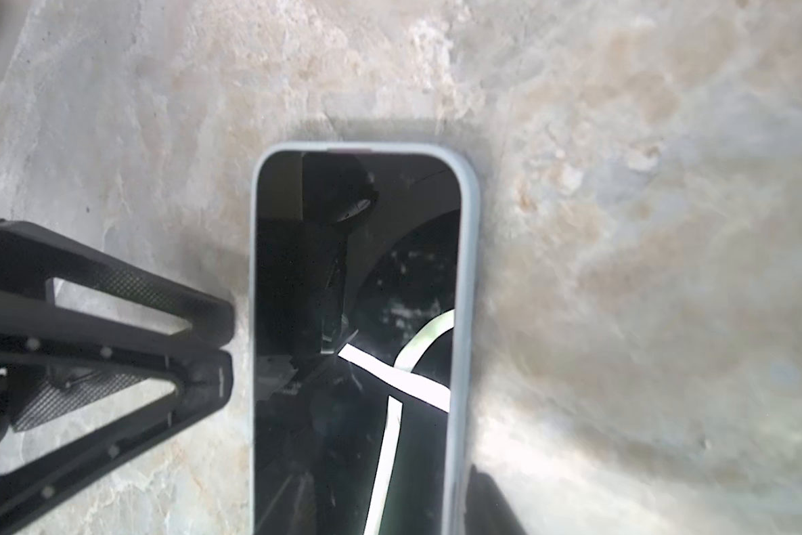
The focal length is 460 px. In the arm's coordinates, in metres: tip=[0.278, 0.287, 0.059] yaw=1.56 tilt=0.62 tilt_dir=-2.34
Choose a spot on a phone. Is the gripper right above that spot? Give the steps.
Phone: at (363, 211)
Going straight down, the gripper lands at: (450, 421)
Offset right in the image ~ -0.027 m
Offset up in the image ~ 0.056 m
Image right, in the arm's axes = (cos(yaw), sin(yaw)) = (cos(1.56), sin(1.56)) = (0.011, 1.000)
Image up, in the arm's axes = (-sin(yaw), cos(yaw)) = (-1.000, 0.011)
Move = offset right * image right + offset up * image up = -0.027 * (0.011, 1.000) + 0.056 * (-1.000, 0.011) = (-0.056, -0.026) m
Target = tip + move = (0.278, 0.287) + (-0.056, -0.026) = (0.222, 0.261) m
Distance to move = sqrt((-0.056)**2 + (-0.026)**2) = 0.062 m
Lined up (within 0.02 m)? 0.062 >= 0.02, so no
